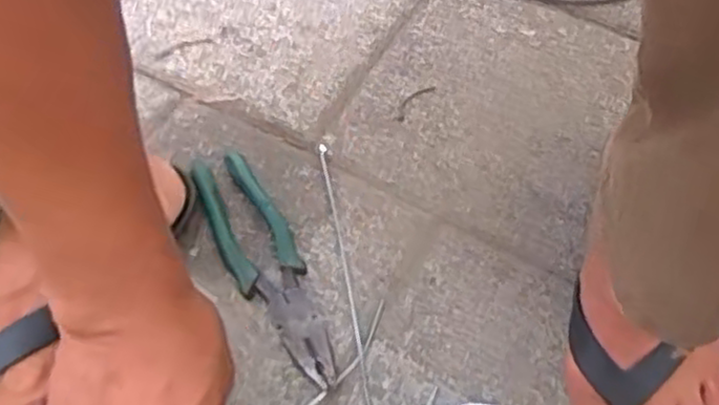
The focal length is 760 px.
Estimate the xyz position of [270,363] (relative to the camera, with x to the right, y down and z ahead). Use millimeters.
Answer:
(-60, 111, 556)

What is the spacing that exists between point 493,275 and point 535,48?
228mm

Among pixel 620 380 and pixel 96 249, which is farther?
pixel 620 380

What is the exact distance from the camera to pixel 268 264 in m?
0.586

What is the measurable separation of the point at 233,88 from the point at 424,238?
0.726 ft

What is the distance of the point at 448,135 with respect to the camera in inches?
25.08

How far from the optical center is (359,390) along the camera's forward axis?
21.16 inches

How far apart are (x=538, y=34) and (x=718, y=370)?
337 millimetres

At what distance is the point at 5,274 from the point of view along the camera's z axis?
19.77 inches

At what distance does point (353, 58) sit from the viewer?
682 mm

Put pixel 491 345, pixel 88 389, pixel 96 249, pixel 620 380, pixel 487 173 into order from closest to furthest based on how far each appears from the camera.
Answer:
1. pixel 96 249
2. pixel 88 389
3. pixel 620 380
4. pixel 491 345
5. pixel 487 173

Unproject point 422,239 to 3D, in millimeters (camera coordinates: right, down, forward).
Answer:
(50, 29, 592)

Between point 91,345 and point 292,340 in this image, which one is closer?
point 91,345

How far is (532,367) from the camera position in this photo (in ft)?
1.754

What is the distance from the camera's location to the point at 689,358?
48.6 centimetres

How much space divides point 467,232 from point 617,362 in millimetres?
162

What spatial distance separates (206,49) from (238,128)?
0.310 feet

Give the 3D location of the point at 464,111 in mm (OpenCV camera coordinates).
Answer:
(91, -79, 647)

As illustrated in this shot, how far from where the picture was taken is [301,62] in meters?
0.683

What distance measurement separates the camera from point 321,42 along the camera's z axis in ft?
2.275

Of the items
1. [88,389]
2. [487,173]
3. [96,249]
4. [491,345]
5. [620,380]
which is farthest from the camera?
[487,173]

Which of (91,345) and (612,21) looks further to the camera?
(612,21)

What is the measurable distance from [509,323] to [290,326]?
0.515ft
